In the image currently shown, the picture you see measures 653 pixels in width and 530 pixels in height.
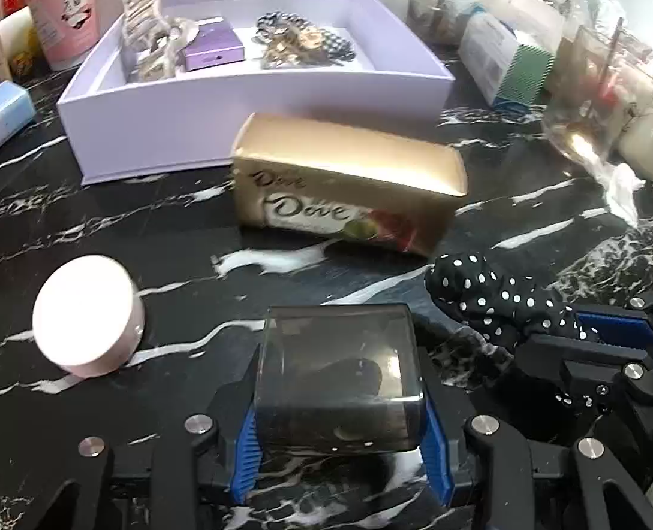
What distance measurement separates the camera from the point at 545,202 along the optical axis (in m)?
0.226

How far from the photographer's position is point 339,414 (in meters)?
0.087

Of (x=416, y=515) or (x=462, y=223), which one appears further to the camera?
(x=462, y=223)

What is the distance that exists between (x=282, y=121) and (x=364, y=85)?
5.5 cm

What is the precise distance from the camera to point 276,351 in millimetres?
98

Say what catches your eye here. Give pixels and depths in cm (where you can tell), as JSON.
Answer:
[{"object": "small purple box", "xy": [214, 50], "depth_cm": 25.7}, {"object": "green striped box", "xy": [514, 64], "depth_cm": 25.0}, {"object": "dark translucent square box", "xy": [340, 382], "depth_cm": 9.1}, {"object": "gold Dove box", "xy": [346, 190], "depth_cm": 15.3}, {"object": "open lilac box", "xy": [256, 94], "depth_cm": 17.3}, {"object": "glass jar", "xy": [598, 94]}]

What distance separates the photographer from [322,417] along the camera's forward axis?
8.7 cm

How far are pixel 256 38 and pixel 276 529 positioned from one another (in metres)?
0.381

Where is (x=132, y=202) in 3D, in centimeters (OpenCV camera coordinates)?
(-11.0, -3.5, 18.5)

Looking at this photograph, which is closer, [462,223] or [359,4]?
[462,223]

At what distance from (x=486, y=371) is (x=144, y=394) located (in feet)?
0.495

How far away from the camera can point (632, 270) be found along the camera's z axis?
0.204 metres

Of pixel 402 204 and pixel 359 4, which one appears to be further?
pixel 359 4

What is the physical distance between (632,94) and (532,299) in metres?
0.287

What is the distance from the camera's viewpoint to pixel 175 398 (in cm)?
13.4

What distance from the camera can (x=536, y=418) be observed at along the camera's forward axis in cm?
14.2

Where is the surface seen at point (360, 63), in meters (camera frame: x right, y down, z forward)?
(0.029, -0.181, 0.294)

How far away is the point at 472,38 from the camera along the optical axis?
12.21 inches
